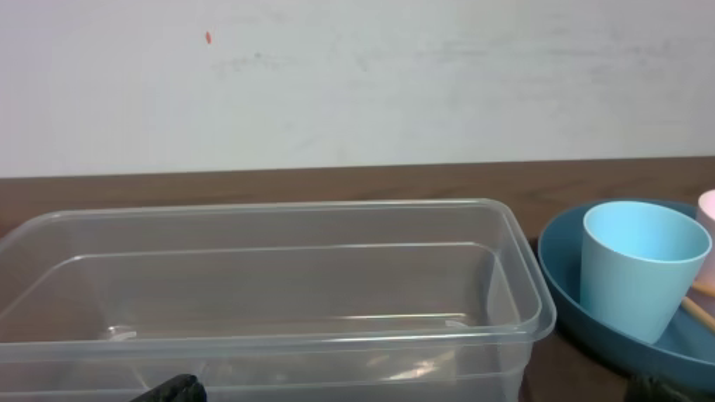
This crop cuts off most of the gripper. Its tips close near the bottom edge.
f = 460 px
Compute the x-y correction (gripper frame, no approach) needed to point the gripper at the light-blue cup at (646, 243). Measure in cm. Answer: right: 16.5 cm and down: 7.5 cm
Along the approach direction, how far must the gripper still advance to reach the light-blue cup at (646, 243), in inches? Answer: 8.6 in
